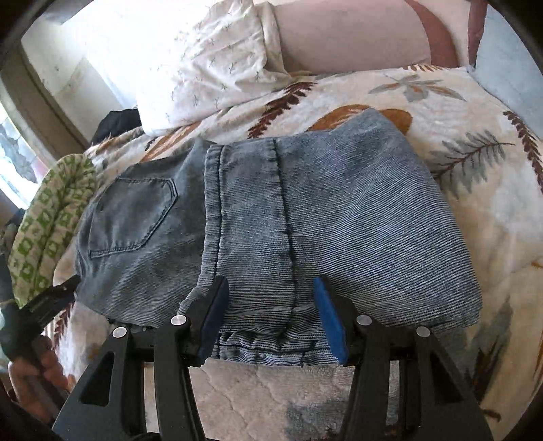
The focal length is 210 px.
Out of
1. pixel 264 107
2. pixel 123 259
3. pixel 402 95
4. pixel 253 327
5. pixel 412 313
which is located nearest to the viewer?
pixel 412 313

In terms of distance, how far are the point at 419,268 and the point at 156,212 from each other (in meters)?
0.211

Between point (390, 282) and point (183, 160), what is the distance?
0.830 feet

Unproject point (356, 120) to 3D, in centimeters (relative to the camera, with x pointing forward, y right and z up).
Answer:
(15.7, 7.8, 9.4)

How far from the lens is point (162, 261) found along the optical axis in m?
0.148

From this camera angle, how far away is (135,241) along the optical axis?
0.548 ft

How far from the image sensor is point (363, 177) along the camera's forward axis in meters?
0.125

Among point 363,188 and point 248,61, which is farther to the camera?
point 248,61

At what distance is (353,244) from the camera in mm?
111

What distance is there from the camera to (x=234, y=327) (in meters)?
0.104

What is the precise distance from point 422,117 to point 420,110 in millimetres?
18

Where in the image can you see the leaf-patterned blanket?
(475, 189)

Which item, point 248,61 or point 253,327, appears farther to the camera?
point 248,61

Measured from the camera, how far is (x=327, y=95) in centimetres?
25.3

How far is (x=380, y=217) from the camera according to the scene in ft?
0.359

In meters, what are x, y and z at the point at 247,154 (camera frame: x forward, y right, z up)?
(0.165, -0.018, 0.059)

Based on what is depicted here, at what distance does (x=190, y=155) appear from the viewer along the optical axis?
0.722ft

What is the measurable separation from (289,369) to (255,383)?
23mm
